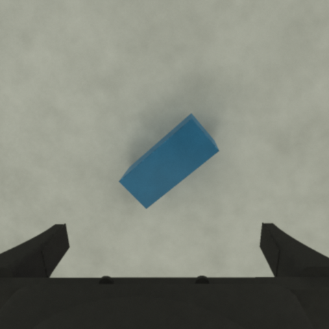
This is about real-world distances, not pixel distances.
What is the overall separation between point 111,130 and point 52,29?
11.2 centimetres

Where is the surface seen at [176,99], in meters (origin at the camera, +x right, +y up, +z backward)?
(0.013, 0.069, -0.258)

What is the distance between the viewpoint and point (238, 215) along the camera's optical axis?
0.29 metres

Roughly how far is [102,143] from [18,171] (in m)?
0.11

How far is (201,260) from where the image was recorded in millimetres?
317

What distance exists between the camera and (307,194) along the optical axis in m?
0.28

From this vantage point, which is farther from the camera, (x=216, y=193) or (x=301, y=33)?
(x=216, y=193)

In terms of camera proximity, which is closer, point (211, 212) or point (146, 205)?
point (146, 205)

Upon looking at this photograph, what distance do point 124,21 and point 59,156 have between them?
16.2cm

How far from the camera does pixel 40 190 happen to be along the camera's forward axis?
30.7 centimetres

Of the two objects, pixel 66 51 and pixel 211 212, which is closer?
pixel 66 51

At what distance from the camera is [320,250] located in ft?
0.97

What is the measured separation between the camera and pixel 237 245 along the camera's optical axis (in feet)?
1.00

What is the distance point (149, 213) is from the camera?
303 millimetres

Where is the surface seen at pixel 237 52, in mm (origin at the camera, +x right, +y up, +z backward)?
(72, 111, -238)

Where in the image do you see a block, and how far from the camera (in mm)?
[169,161], 232 mm

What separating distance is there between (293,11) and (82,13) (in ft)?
0.66

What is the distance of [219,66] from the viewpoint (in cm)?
24.4
